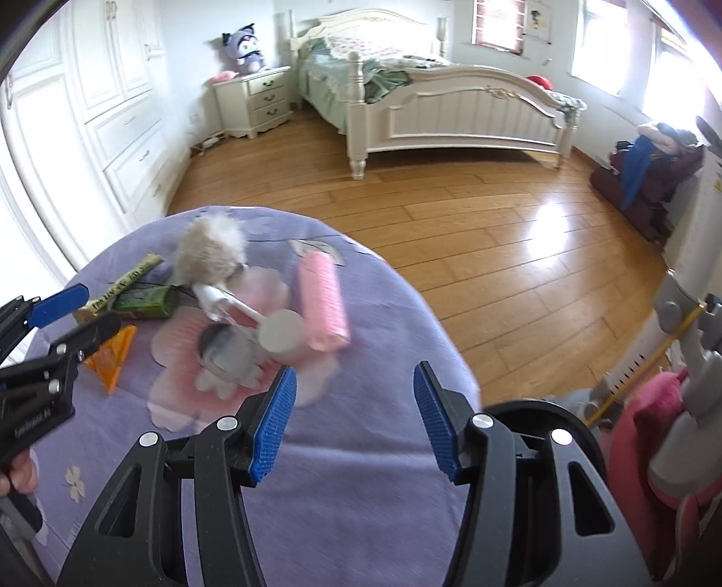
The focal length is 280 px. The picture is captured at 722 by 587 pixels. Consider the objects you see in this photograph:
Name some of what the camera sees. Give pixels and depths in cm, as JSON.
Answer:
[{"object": "bin", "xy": [563, 419], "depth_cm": 23.6}]

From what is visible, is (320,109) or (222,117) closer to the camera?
(320,109)

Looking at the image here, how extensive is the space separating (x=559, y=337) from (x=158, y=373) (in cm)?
107.3

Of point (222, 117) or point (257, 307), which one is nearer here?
point (257, 307)

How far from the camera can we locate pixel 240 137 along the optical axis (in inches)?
80.47

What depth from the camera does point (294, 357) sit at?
18.9 cm

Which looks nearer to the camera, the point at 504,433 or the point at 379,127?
the point at 504,433

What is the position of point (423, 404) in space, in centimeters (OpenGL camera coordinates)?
(2.7, -4.0, -9.9)

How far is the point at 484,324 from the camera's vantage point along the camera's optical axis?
82.8 centimetres

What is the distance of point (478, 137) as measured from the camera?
1.378 m

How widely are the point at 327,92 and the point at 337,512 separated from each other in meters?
1.961

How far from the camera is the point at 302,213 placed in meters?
1.210

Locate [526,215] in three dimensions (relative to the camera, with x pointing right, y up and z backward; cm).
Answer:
(91.5, 45.8, -121.9)

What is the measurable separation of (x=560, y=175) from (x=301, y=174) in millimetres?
1987

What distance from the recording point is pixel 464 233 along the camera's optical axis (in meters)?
1.107

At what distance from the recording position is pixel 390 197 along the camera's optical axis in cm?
127.4

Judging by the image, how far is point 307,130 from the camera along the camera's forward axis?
1967 mm

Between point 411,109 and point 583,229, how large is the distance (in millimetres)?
1193
